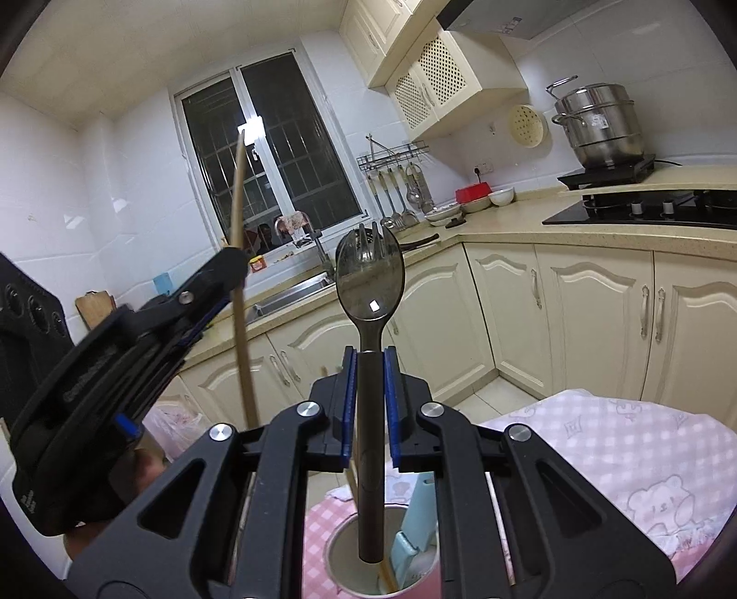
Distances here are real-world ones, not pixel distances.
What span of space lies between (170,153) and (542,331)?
2063mm

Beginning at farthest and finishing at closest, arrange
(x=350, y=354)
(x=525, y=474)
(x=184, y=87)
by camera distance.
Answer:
1. (x=184, y=87)
2. (x=350, y=354)
3. (x=525, y=474)

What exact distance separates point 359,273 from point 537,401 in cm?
129.7

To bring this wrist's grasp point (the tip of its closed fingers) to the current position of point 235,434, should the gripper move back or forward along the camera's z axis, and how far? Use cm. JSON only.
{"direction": "back", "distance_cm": 6.5}

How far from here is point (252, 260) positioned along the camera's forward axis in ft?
4.95

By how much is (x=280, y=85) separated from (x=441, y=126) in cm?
105.6

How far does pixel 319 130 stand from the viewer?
1560 millimetres

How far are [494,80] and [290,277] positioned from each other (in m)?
1.43

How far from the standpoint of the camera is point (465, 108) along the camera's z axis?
1.12 meters

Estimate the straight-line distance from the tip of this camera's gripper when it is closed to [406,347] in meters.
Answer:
1.05

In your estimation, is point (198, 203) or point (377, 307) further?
point (198, 203)

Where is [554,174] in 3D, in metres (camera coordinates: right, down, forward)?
(0.885, -0.525, 1.091)

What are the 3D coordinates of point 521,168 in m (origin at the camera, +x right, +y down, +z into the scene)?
(0.802, -0.615, 1.283)

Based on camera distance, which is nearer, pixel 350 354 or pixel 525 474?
pixel 525 474

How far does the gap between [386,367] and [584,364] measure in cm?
93.0

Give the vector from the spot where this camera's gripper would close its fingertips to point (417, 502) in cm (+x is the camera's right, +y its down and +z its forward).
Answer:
(2.8, 10.3, 1.1)

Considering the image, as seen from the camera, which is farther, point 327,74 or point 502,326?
point 327,74

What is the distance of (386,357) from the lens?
0.379 feet

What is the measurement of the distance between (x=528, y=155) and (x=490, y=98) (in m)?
0.35

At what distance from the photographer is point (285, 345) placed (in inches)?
39.83

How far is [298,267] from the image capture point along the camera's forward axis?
5.113ft

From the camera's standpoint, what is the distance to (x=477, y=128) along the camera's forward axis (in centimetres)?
141.6

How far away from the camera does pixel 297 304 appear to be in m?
1.04

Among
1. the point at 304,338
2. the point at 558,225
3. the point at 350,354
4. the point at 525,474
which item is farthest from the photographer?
the point at 304,338

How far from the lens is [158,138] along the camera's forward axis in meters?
1.19

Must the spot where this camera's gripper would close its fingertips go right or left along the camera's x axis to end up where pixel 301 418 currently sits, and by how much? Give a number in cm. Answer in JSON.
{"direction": "left", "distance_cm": 2.1}

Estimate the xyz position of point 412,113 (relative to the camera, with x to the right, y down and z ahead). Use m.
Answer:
(0.242, -0.987, 1.430)
